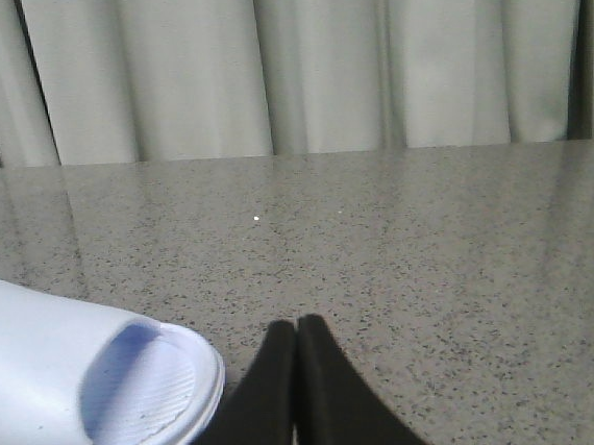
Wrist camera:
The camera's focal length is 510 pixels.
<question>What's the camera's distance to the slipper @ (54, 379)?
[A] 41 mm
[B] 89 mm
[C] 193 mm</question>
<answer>C</answer>
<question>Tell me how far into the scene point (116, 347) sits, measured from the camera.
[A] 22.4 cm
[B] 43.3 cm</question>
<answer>A</answer>
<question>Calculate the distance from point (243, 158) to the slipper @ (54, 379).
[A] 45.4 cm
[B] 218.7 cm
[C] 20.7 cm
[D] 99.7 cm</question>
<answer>A</answer>
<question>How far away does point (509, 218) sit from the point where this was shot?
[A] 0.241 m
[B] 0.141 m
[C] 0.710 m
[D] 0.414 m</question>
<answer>D</answer>
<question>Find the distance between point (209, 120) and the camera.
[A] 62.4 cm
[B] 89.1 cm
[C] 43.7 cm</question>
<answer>A</answer>
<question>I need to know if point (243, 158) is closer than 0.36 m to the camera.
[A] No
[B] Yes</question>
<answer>A</answer>
